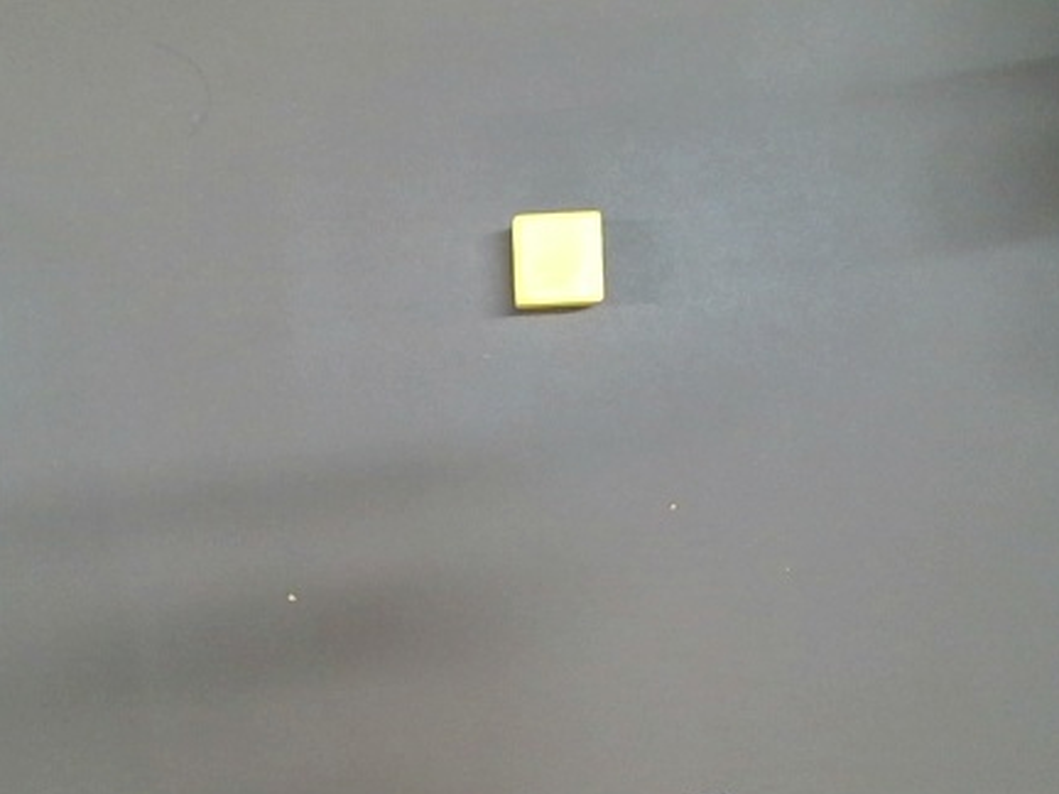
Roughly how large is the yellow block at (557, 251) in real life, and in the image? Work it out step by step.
True size ≈ 5.3 cm
Opposite edges: (557, 211), (557, 307)
Size in the image = 307 - 211 = 96 px
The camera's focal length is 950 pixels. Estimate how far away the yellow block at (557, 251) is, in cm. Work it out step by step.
Distance from the camera = focal length × true size / size in the image = 950 × 5.3 / 96 = 52.4 cm
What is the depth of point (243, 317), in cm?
58.4
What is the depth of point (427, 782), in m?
0.614
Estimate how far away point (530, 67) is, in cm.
56.0
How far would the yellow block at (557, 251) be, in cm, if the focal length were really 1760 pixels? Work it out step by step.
Distance from the camera = focal length × true size / size in the image = 1760 × 5.3 / 96 = 97.2 cm
